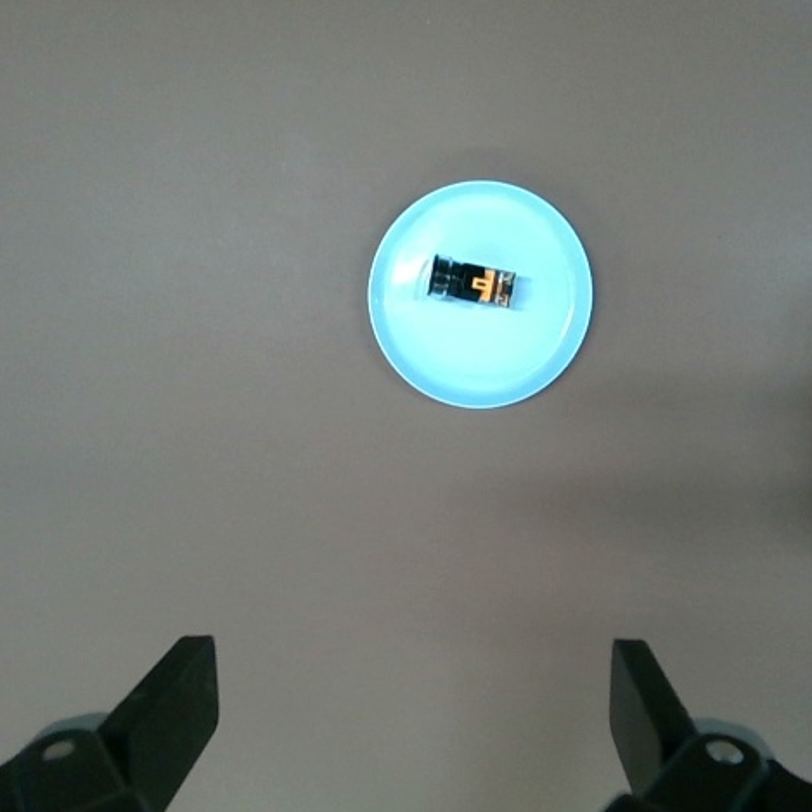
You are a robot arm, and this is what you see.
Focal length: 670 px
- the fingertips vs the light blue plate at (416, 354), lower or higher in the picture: Lower.
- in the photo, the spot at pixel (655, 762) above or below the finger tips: Below.
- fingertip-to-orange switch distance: 40.9 centimeters.
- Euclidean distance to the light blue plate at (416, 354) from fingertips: 43.2 centimeters.
